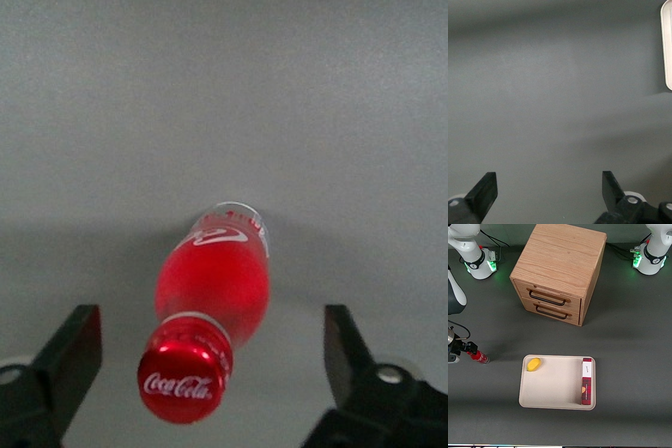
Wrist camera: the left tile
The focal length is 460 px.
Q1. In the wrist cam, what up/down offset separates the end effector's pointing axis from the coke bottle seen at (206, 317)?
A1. Go 0.6 centimeters up.

